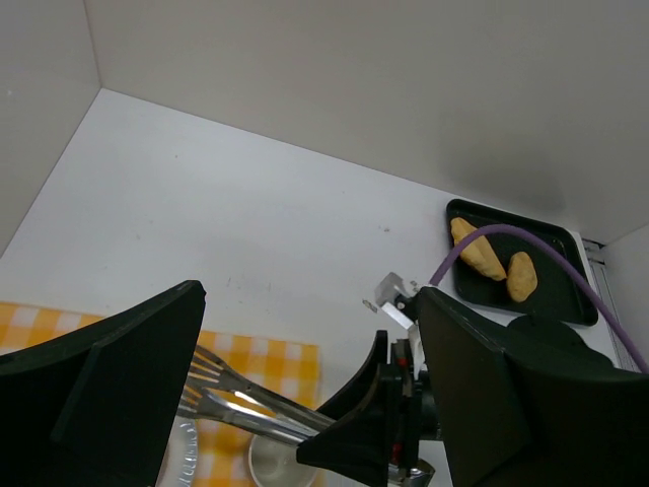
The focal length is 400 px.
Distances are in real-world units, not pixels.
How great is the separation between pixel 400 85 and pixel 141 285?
1.671 feet

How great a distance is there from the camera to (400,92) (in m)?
0.66

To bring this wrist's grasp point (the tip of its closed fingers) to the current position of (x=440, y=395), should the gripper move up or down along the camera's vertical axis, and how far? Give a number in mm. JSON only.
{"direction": "down", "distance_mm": 28}

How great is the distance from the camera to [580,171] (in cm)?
78.5

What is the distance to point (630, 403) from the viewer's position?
0.157 feet

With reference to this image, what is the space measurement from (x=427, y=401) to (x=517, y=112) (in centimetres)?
56.2

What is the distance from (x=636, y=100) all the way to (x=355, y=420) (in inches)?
26.92

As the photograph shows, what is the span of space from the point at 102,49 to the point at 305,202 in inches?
16.39

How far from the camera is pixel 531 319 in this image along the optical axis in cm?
28.9

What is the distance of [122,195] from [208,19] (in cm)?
29.8

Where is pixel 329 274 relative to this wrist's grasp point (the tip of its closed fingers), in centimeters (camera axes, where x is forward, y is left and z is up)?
(53.2, -1.4, -3.0)

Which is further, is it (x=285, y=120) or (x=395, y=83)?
(x=285, y=120)

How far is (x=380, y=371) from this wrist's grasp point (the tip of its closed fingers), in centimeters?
18.0

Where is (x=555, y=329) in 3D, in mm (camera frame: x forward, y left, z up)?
(280, -164, -58)

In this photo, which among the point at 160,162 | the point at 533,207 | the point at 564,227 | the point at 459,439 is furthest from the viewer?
the point at 564,227

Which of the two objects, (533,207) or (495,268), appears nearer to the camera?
(495,268)

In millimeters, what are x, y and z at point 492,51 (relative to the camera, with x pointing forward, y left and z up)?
(583, -248, 289)

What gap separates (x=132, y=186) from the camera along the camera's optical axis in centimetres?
64.1

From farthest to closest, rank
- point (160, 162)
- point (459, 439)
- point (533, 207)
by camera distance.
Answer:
point (533, 207)
point (160, 162)
point (459, 439)

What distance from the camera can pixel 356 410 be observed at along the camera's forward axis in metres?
0.32

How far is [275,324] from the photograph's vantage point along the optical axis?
609 mm

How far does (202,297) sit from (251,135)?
2.197 feet

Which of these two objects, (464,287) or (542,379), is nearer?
(542,379)

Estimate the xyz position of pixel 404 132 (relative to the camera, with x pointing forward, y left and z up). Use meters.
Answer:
(0.738, -0.148, 0.213)

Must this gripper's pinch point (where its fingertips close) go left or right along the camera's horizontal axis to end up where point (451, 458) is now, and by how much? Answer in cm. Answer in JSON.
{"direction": "right", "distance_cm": 4.2}

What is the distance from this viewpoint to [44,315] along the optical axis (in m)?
0.50

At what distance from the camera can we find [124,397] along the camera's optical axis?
0.09 meters
